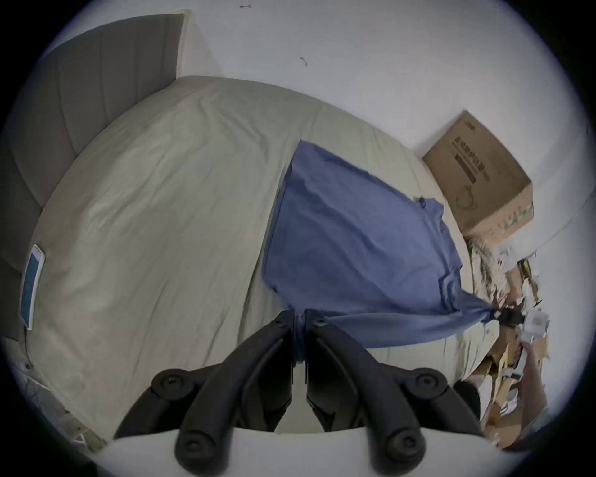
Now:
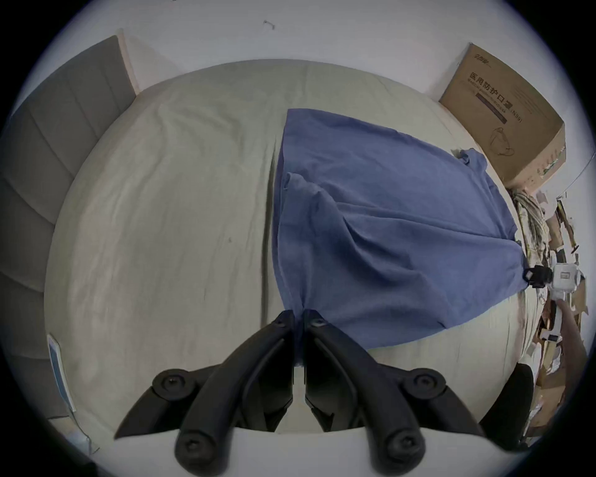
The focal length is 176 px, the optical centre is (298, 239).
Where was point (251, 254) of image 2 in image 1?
[261, 216]
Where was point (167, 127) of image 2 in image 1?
[209, 119]
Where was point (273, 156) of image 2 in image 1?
[282, 171]
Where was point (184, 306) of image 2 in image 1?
[210, 235]
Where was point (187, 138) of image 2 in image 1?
[226, 134]
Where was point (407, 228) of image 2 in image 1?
[357, 228]
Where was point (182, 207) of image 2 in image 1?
[220, 178]
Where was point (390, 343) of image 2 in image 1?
[336, 291]
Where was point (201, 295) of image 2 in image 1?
[224, 230]
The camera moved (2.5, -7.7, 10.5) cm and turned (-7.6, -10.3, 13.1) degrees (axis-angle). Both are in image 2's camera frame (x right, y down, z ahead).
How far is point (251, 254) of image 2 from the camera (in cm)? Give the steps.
In image 1: (261, 216)
Lens distortion: small
With the camera's turn undone = (261, 216) rotated by (7.6, 10.3, -13.1) degrees = (286, 198)
Parallax in y = 198 − 254 = -56 px
Pixels from centre = 198 − 239 = -41 px
Depth = (focal length × move down − pixels from centre × move ahead) ÷ parallax = (176 × (-7.7) − (-41) × 10.5) ÷ (-56) = (-1355.2 − (-430.5)) ÷ (-56) = -924.7 ÷ (-56) = 16.5 cm
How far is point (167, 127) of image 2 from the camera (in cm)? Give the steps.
In image 1: (209, 119)
Lens distortion: too large to triangulate
Depth ≈ 23.0 cm
